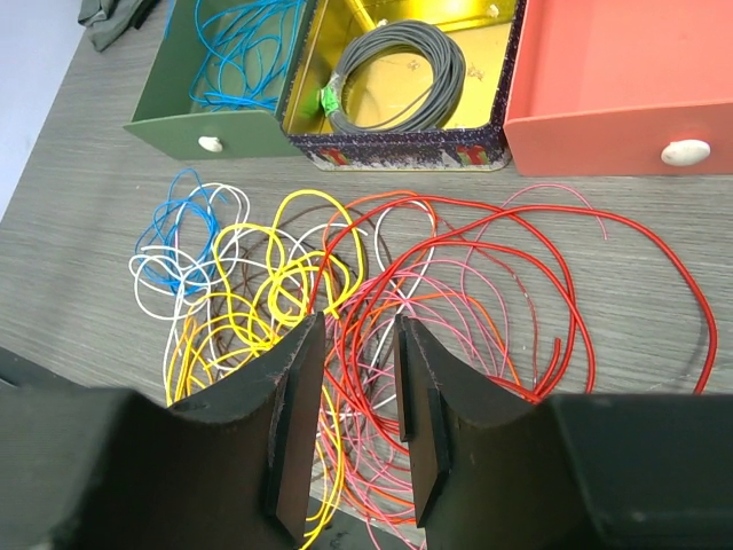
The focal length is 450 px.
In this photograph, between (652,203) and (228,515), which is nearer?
(228,515)

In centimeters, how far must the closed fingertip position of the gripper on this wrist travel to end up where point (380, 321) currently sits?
17.2

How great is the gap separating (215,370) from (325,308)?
11.4 cm

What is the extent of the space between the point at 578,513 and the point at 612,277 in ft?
0.887

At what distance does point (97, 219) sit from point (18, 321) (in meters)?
0.158

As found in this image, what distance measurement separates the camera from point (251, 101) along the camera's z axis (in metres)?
0.443

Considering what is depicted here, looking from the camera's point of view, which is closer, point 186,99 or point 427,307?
point 427,307

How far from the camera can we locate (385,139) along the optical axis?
0.309 meters

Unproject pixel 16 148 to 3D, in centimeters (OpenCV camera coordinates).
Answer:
(-53.4, -19.1, 67.4)

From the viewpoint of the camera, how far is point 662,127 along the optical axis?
0.750ft

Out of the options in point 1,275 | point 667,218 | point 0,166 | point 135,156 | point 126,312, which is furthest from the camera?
point 0,166

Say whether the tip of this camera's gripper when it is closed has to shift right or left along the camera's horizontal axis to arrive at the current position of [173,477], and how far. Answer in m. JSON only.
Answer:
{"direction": "left", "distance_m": 0.016}

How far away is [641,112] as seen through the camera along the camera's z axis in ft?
0.727

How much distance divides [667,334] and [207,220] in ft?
1.236

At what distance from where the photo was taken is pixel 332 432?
307mm

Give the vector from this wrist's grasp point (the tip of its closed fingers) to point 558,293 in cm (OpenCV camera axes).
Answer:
(12.1, -0.6, 12.8)

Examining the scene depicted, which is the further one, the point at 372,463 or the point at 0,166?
the point at 0,166

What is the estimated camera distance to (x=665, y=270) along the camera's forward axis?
0.839ft

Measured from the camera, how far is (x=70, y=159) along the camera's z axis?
580 mm

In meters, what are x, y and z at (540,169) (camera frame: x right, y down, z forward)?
(0.113, -0.069, 0.294)

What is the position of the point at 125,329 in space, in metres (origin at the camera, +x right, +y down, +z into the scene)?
(-0.240, 0.054, 0.441)

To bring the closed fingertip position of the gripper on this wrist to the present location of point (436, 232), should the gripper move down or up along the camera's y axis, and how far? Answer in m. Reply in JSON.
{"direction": "up", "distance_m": 0.049}

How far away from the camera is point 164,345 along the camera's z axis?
1.349 feet

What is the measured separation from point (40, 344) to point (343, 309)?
0.387 m

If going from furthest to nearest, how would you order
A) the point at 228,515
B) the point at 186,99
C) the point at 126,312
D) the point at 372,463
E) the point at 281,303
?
the point at 186,99 > the point at 126,312 > the point at 281,303 > the point at 372,463 > the point at 228,515

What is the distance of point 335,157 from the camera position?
357 mm

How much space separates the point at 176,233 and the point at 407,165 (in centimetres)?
24.7
